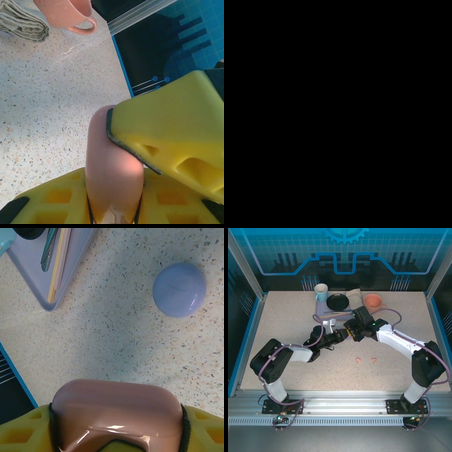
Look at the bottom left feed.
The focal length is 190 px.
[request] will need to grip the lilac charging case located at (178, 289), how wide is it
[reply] Maybe 4.8cm.
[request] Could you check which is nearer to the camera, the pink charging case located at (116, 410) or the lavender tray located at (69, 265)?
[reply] Closer: the pink charging case
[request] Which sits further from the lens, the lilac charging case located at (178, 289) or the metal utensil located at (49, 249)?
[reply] The metal utensil sits farther back.
